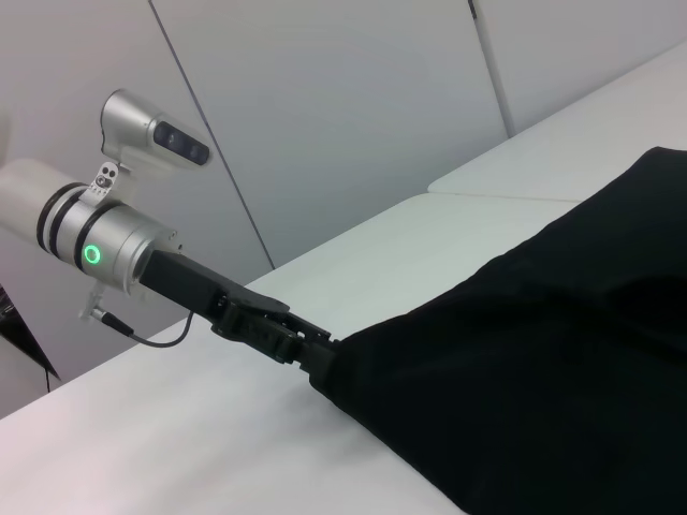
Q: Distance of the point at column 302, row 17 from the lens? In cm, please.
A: 81.8 cm
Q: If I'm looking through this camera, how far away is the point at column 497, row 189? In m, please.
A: 0.749 m
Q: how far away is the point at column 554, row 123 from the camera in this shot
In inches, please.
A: 35.8 in
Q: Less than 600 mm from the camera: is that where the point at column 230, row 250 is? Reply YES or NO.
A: NO
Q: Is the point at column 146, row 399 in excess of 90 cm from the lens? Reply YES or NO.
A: NO
